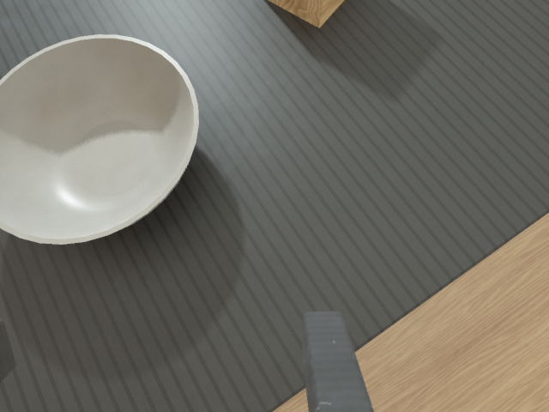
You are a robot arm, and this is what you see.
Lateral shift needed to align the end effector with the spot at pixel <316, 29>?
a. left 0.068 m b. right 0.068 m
b
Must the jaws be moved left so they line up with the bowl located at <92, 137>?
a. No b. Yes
b
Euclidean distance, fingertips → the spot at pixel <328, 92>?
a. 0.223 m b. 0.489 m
a
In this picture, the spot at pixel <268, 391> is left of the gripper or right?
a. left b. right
b
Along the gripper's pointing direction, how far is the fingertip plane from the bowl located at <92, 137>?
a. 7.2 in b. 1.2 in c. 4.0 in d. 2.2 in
a
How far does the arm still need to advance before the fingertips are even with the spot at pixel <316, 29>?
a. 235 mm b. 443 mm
a
